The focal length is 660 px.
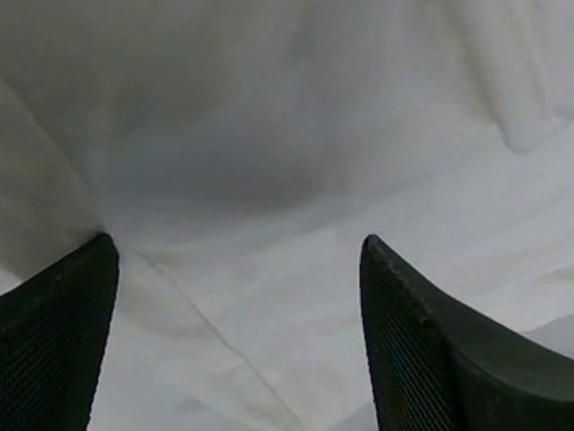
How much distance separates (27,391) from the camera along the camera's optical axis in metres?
0.092

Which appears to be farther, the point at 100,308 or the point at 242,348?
the point at 242,348

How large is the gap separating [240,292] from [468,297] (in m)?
0.088

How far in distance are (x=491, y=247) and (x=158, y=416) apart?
0.126 m

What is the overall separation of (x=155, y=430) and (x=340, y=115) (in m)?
0.151

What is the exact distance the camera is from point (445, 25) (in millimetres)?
129

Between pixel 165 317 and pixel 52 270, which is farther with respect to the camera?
pixel 165 317

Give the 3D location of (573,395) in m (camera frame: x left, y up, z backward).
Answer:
(-0.027, -0.017, -0.064)

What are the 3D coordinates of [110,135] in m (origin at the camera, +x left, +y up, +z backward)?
(0.034, 0.015, -0.124)

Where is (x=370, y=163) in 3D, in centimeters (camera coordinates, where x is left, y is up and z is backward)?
(-2.0, 1.2, -15.6)

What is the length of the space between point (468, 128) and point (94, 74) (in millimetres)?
90

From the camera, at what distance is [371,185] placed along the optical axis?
0.163 metres

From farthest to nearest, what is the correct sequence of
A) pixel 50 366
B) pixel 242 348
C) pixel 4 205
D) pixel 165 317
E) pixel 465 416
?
pixel 242 348 → pixel 165 317 → pixel 4 205 → pixel 50 366 → pixel 465 416

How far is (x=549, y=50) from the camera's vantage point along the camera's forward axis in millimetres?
142

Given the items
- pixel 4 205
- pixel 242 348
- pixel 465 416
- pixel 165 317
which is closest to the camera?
pixel 465 416

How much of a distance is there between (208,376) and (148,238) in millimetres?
79

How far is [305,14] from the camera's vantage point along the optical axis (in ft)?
0.373

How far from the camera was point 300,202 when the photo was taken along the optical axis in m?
0.160

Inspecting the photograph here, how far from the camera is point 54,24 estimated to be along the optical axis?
0.101 metres

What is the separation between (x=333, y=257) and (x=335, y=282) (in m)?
0.013

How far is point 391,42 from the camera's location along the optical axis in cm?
12.8

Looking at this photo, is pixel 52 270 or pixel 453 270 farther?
pixel 453 270

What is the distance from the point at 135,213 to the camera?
0.144 meters
